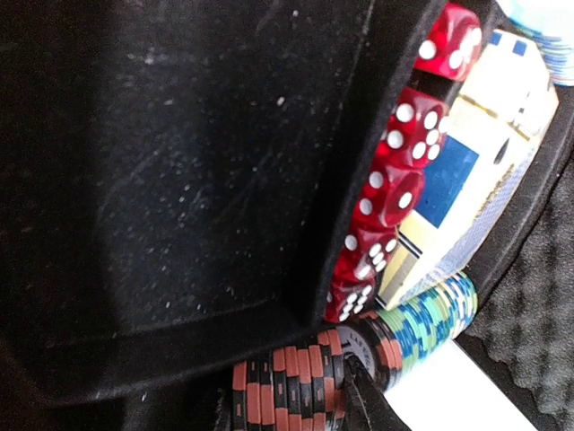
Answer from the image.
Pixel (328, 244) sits 7.0 cm from the camera.
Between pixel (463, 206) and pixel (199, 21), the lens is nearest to pixel (199, 21).
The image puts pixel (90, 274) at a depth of 4.9 cm.
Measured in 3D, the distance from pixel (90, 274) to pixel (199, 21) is 4.8 cm.
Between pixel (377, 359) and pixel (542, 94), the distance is 10.1 cm.
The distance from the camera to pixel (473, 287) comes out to 13.2 cm.
